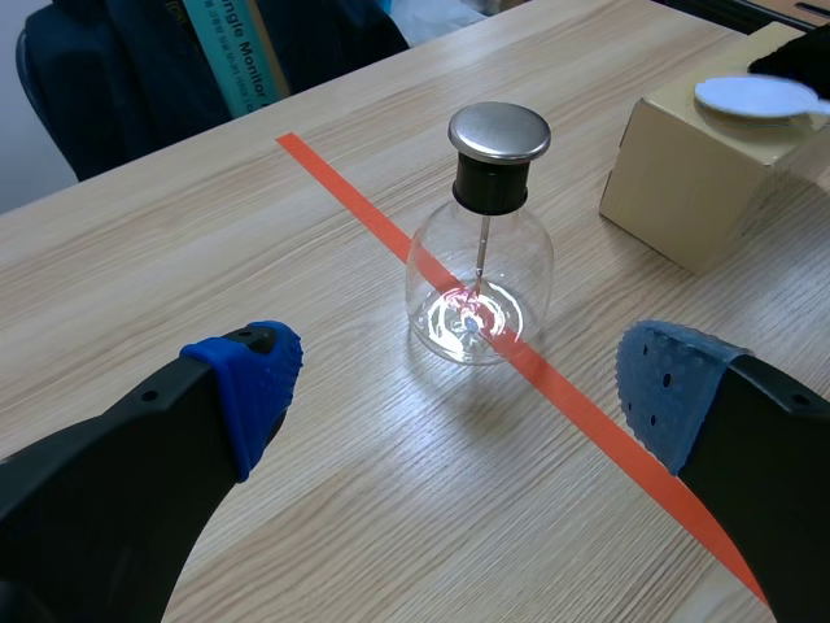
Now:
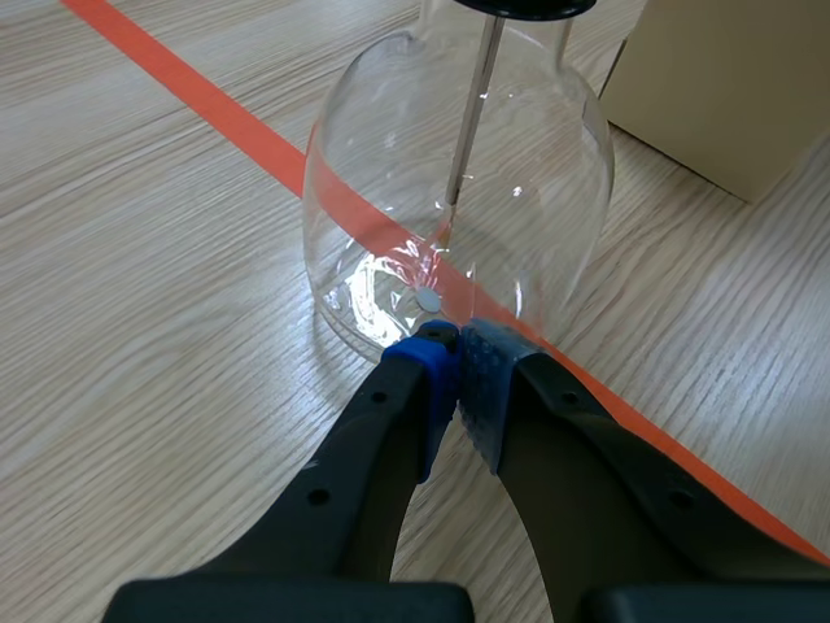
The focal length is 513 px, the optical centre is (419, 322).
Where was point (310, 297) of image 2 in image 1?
[407, 320]
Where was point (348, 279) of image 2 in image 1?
[428, 312]
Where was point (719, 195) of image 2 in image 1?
[673, 269]
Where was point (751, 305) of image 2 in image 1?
hidden
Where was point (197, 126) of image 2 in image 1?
[353, 220]
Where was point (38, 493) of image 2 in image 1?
hidden
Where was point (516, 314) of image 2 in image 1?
[518, 334]
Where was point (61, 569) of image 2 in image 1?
[290, 432]
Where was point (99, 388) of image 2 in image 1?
[304, 358]
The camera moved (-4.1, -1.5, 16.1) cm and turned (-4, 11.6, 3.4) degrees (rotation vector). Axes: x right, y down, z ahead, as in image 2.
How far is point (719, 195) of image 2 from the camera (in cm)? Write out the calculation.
Match in image 1: (673, 269)
Lens distortion: small
With the camera's turn undone = (673, 269) rotated by (4, -11.6, -3.4) degrees = (552, 227)
Shift in x = 552 - 719 = -167 px
Pixels from centre = 552 - 419 = 133 px
Depth = (focal length · move right - pixels from centre · move ahead) / shift = (513 · (-4.1) - 133 · 16.1) / (-167) = (-2103.3 - 2141.3) / (-167) = -4244.6 / (-167) = 25.4 cm
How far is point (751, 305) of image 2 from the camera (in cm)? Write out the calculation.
Match in image 1: hidden, so can't triangulate
Depth ≈ 21.6 cm
